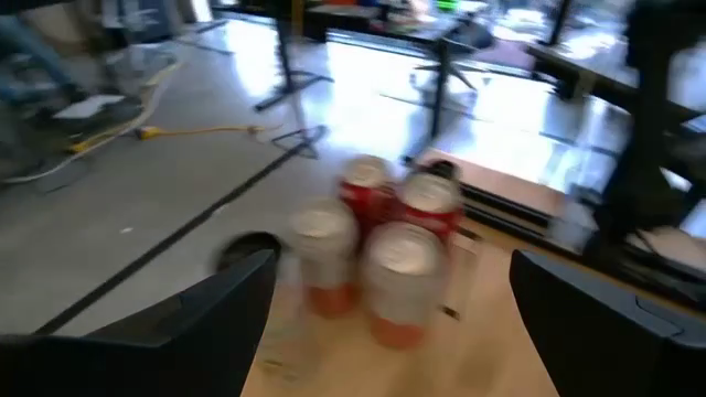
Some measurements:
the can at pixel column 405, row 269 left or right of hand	right
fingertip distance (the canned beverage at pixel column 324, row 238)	21.2 centimeters
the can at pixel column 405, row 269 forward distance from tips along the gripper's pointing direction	15.2 centimeters
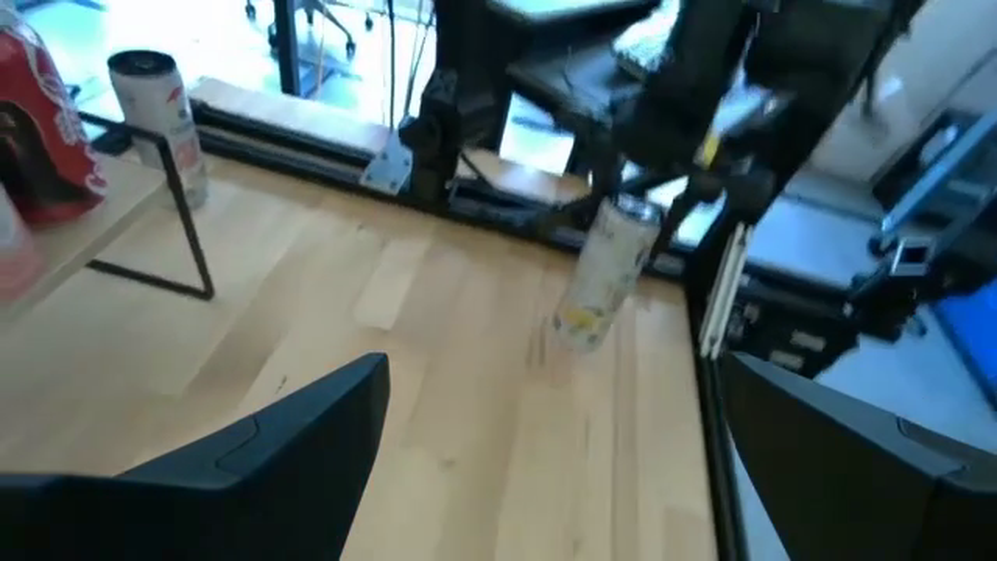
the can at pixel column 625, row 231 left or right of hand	right
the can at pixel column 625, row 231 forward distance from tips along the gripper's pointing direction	32.1 centimeters
